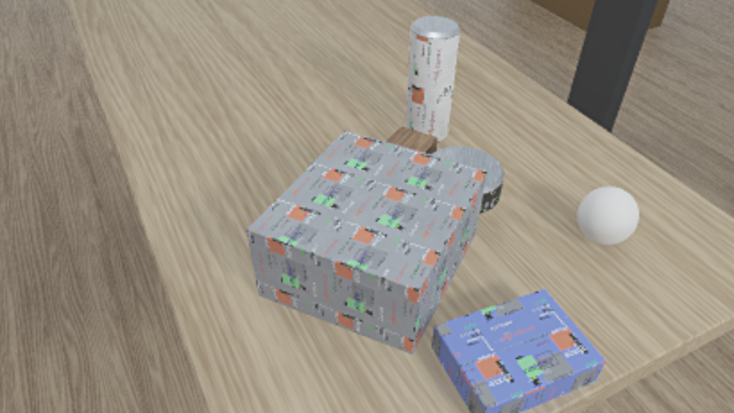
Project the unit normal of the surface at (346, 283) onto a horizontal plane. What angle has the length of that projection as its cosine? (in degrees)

Roughly 0°

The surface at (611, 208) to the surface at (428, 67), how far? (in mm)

Roughly 244 millimeters

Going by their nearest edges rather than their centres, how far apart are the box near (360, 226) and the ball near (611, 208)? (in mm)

Roughly 97 millimeters

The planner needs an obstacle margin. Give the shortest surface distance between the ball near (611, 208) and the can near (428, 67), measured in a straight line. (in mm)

Roughly 193 millimeters

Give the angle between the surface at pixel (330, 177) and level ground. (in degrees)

Roughly 0°

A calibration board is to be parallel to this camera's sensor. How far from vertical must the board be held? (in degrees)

Roughly 39°

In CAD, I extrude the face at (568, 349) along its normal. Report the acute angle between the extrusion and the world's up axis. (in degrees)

Roughly 0°

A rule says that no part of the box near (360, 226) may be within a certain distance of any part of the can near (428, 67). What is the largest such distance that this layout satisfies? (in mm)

Roughly 123 millimeters

